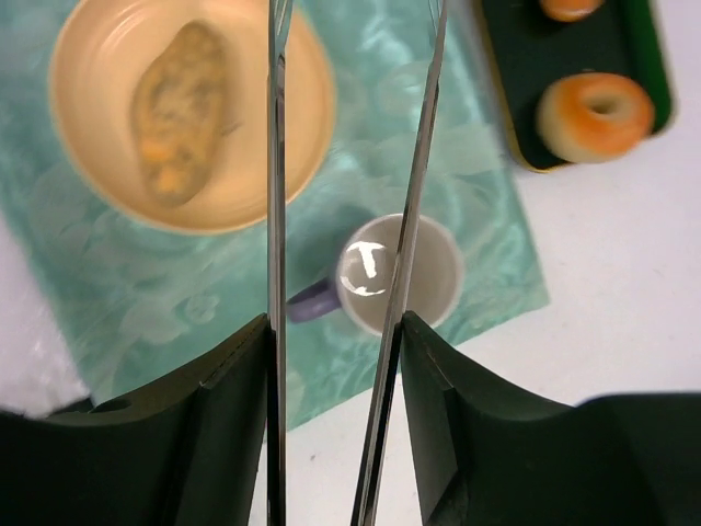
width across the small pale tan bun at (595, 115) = 9.8 centimeters
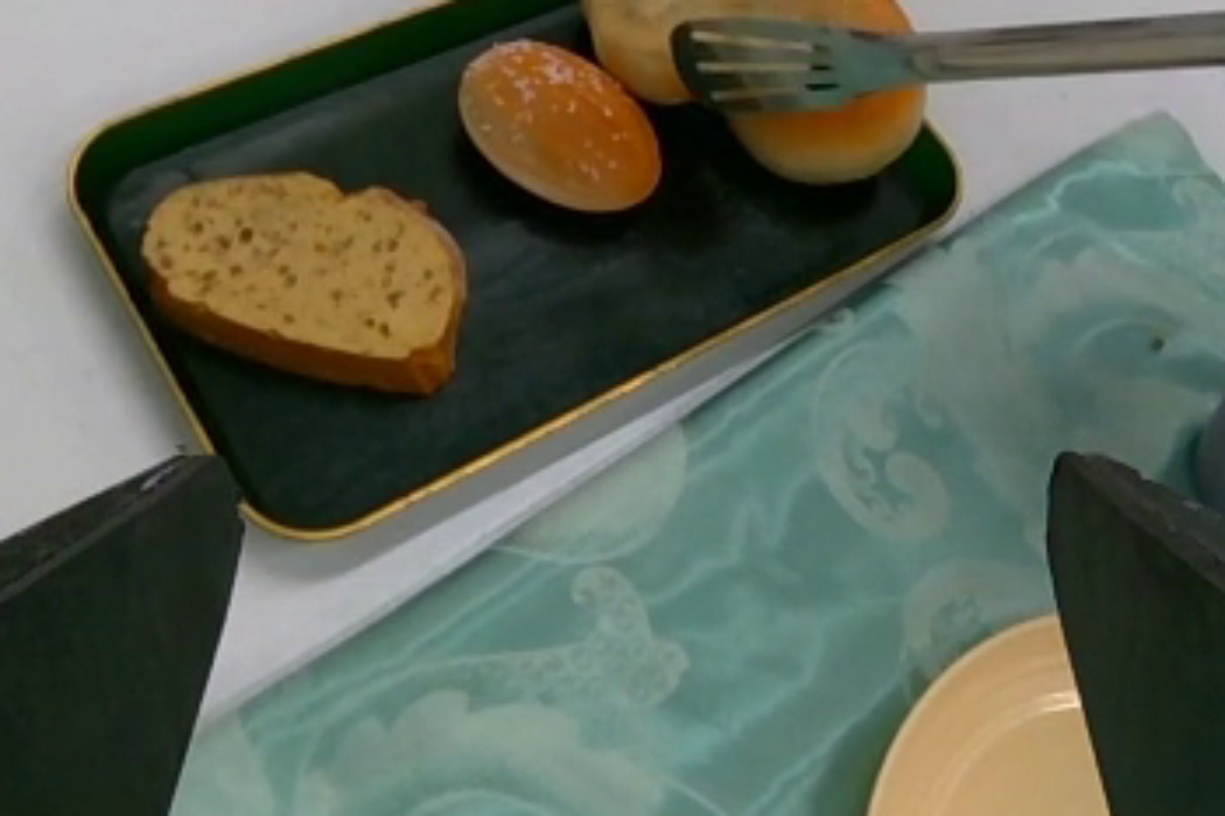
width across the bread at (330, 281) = 6.9 centimeters
